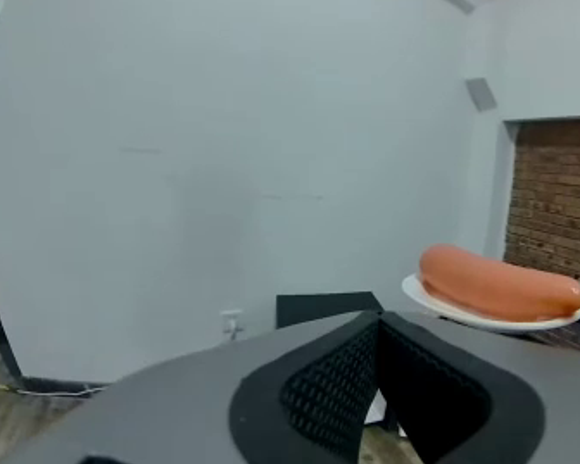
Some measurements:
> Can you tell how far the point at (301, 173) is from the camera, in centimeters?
103.4 centimeters
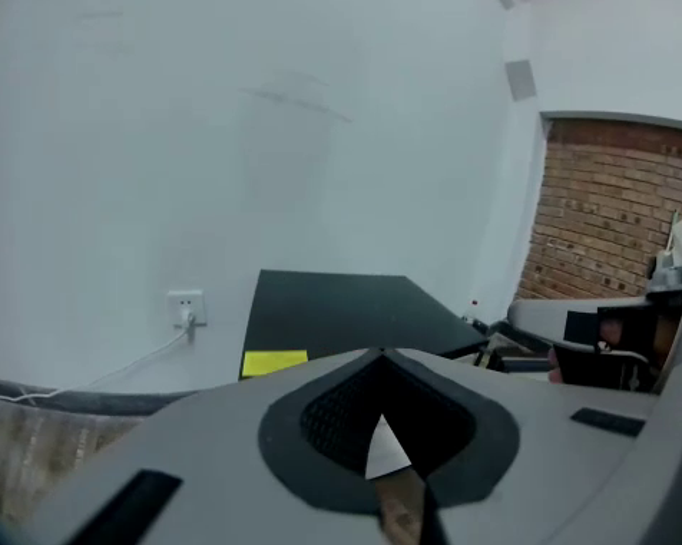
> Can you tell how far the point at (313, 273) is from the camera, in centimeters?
59.5 centimeters
